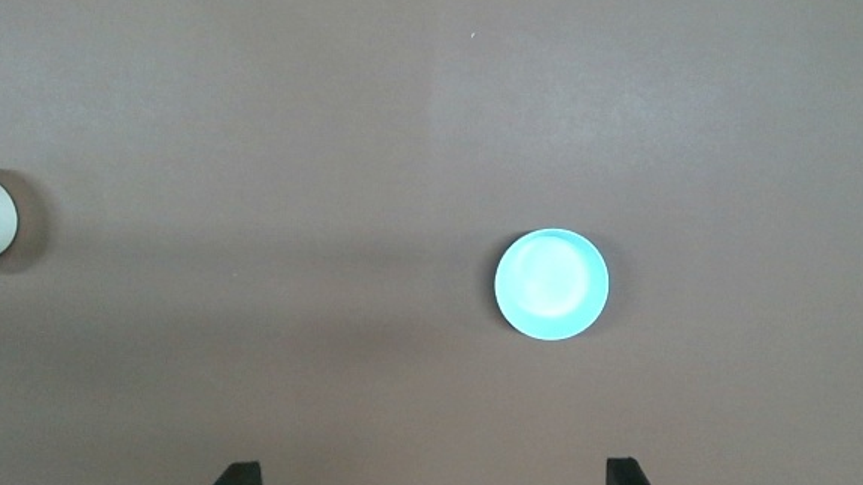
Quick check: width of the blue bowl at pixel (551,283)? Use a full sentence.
The breadth of the blue bowl at pixel (551,283) is about 12.1 cm.
